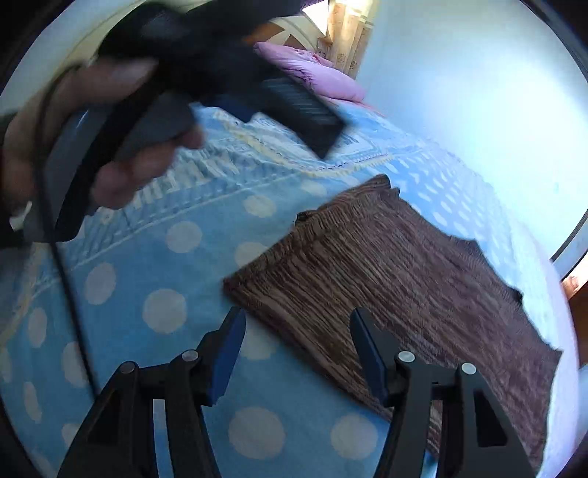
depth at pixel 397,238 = 213 millimeters
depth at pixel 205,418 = 85 millimeters
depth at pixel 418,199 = 326 millimeters
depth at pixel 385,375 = 65 millimeters
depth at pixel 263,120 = 375 millimeters
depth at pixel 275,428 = 92 millimeters
